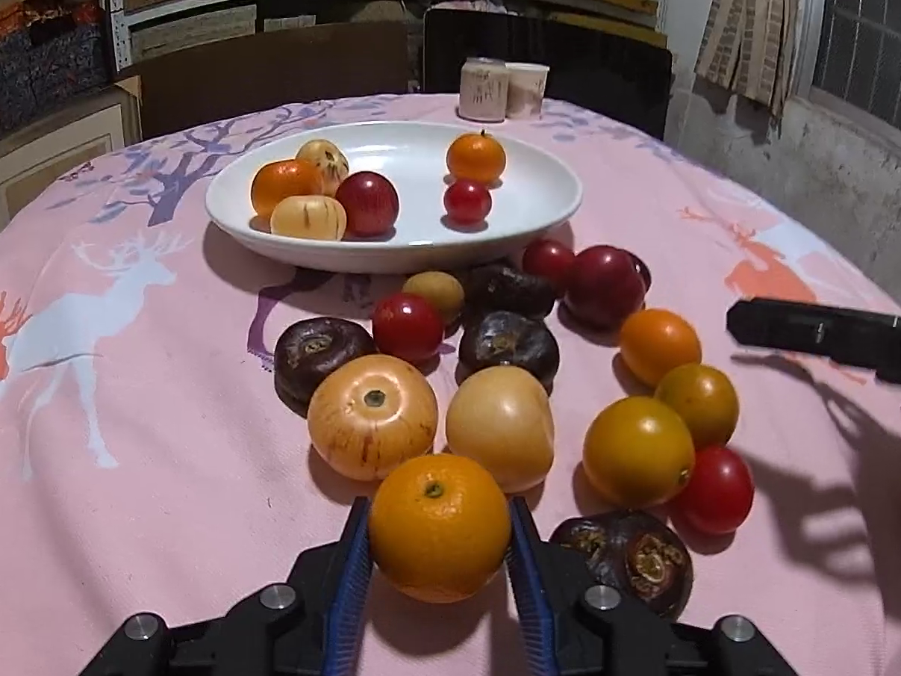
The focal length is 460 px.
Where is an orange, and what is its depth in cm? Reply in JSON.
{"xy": [440, 528], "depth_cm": 9.7}
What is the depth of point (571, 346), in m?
0.211
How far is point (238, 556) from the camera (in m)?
0.128
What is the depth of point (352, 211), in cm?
24.0
